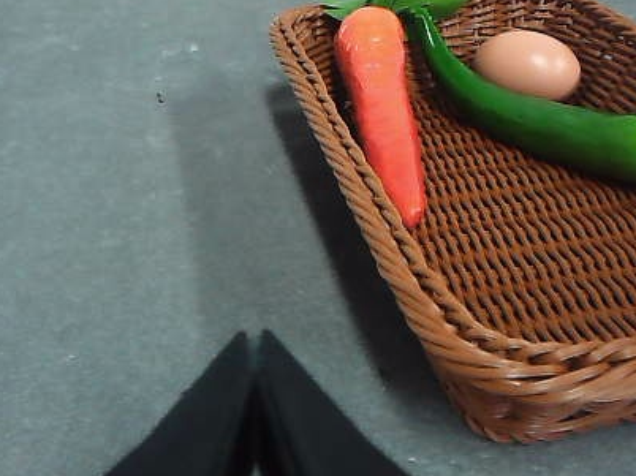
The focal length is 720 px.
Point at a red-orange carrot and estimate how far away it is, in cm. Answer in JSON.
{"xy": [383, 106], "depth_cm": 35.7}
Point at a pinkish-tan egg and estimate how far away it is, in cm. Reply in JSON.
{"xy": [527, 64], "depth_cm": 40.5}
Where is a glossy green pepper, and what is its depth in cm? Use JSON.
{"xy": [537, 122], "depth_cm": 37.1}
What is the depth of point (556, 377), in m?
0.192
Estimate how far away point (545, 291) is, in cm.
29.8
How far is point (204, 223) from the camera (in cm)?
36.4
